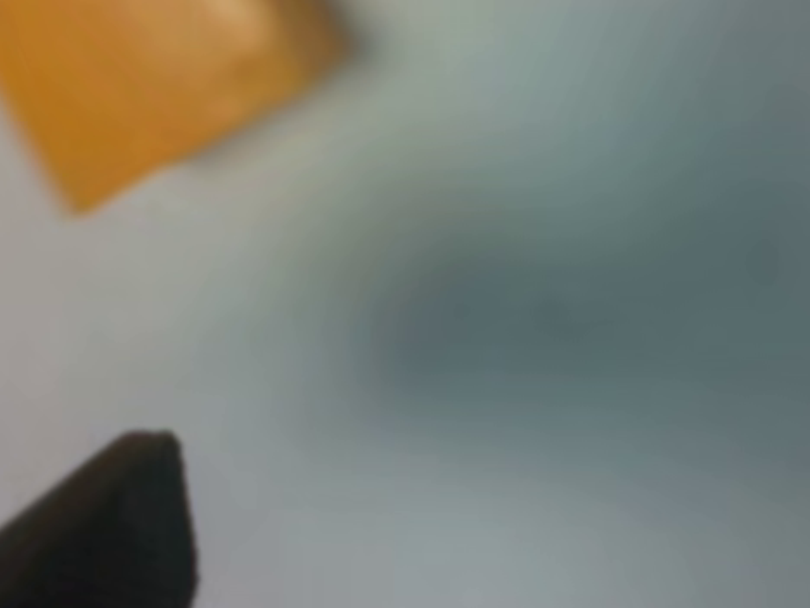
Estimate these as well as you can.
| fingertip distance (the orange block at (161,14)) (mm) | 95 |
